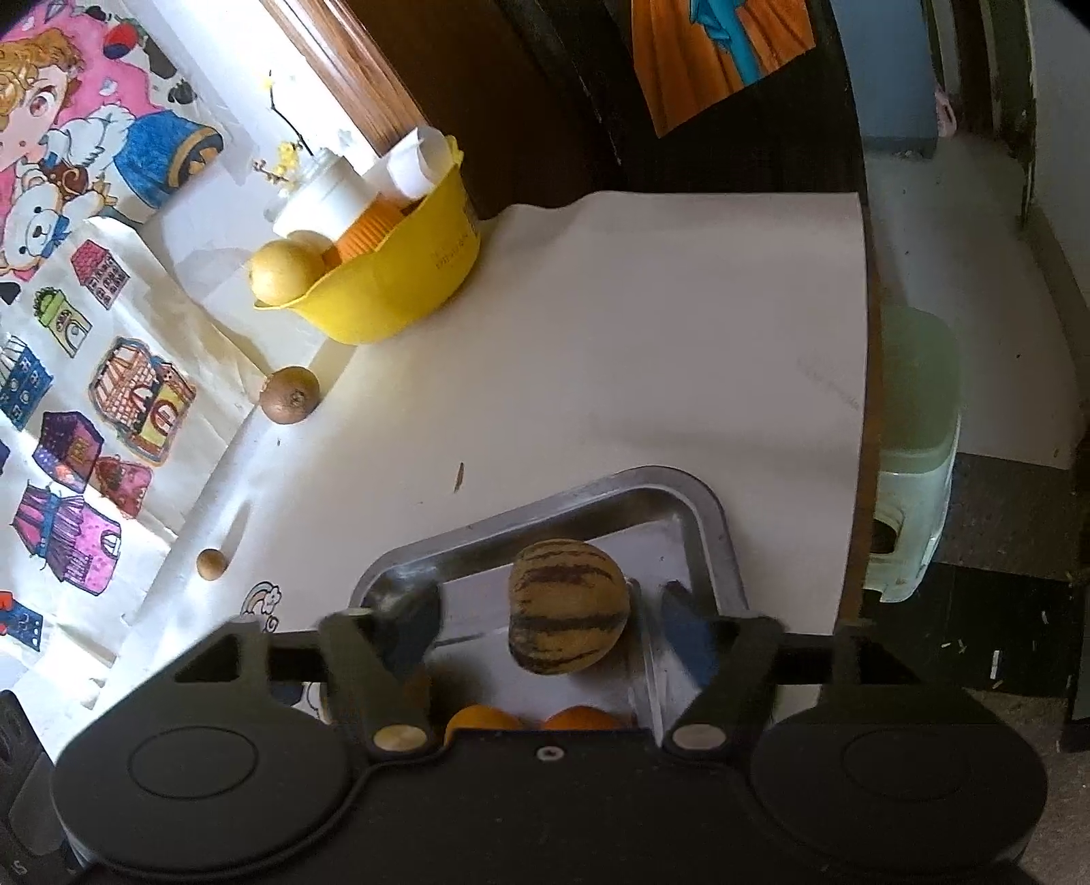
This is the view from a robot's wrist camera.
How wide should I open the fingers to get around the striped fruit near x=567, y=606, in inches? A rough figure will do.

2 inches

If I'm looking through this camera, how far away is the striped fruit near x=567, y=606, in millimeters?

174 millimeters

